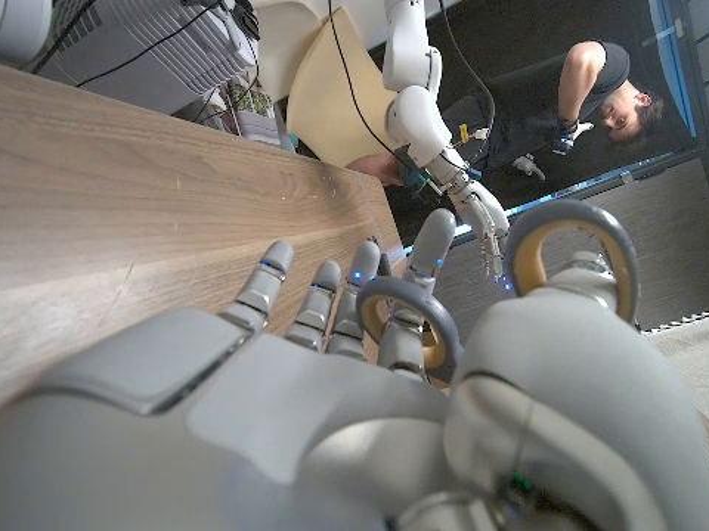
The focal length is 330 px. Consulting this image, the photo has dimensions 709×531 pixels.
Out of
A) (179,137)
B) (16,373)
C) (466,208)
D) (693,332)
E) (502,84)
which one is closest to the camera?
(16,373)

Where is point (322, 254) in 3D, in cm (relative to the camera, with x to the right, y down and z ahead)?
(-4.0, -1.3, 46.8)

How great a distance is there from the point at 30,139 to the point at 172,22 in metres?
0.931

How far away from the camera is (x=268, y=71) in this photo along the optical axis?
1780 mm

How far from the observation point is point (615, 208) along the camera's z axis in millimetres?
1683

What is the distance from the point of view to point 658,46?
151.6cm

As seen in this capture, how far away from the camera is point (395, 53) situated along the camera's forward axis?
0.501 meters

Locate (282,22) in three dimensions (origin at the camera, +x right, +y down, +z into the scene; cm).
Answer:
(-31.0, -102.6, 160.5)

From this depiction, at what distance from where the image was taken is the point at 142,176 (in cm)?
25.3

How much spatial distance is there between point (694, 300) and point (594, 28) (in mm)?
1468

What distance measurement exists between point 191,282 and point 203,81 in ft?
3.344

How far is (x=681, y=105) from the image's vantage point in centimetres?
154.5

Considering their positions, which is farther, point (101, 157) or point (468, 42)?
point (468, 42)

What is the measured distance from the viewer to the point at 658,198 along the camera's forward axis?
5.270 feet

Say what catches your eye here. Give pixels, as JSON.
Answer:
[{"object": "person", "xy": [603, 89]}]

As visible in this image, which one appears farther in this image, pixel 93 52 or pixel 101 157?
pixel 93 52

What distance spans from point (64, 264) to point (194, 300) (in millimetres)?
75

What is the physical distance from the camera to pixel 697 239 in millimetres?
1545
